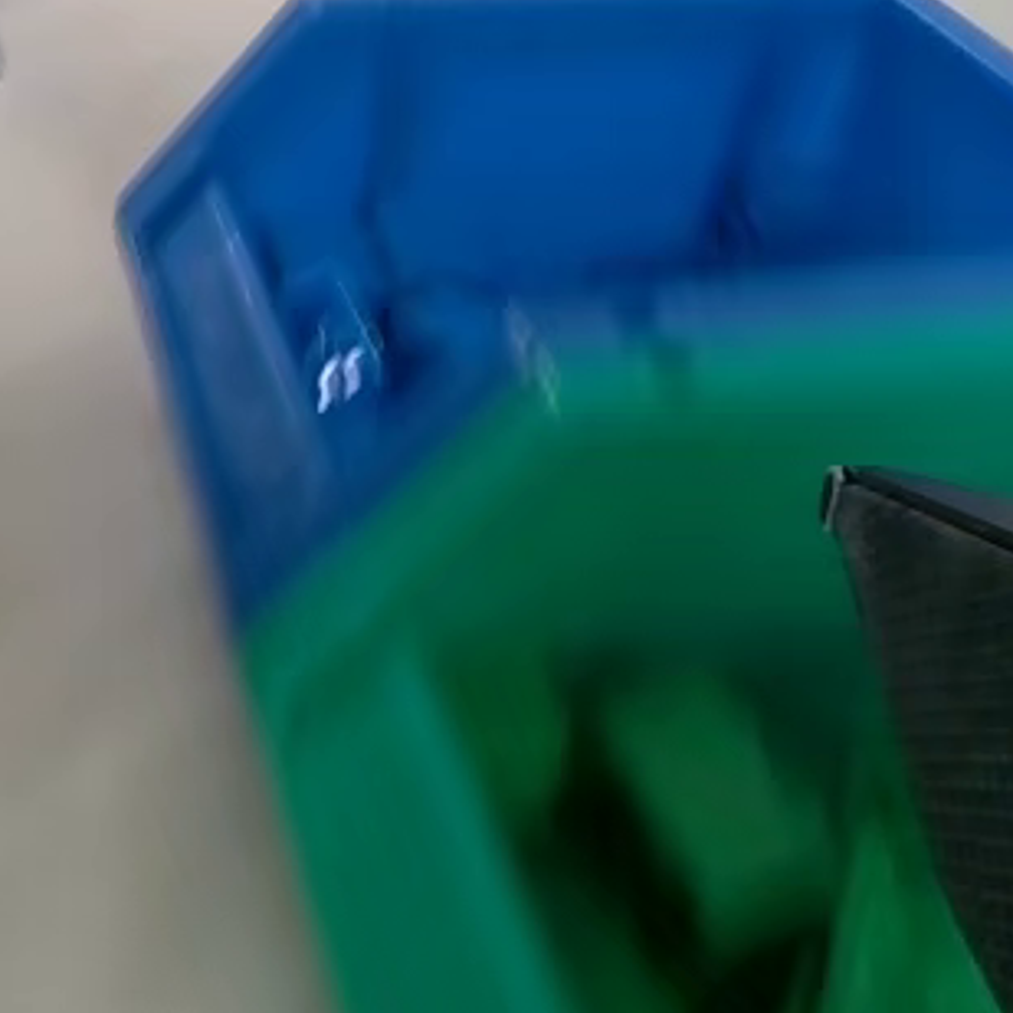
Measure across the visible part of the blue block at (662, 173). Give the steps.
Real size ≈ 18.0 cm
Edge pixels: (156, 346), (1012, 55)
Apparent size = √((1012 − 156)² + (346 − 55)²) = 904 px
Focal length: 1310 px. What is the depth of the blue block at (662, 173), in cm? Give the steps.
Distance = focal length × real size ÷ apparent size = 1310 × 18.0 ÷ 904 = 26.1 cm
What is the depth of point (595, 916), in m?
0.18
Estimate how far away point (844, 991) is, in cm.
15.5
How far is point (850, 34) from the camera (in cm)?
28.8
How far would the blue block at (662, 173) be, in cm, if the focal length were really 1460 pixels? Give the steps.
Distance = focal length × real size ÷ apparent size = 1460 × 18.0 ÷ 904 = 29.1 cm
